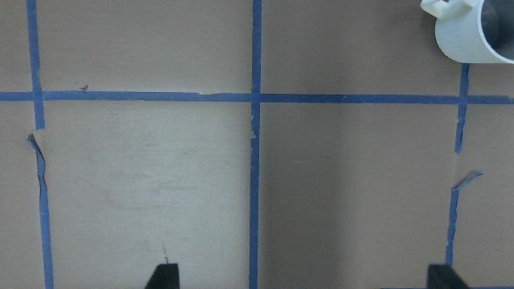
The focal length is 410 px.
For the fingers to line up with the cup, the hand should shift 0.236 m right.
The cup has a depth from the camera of 0.455 m.
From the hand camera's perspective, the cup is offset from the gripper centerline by 0.142 m up.
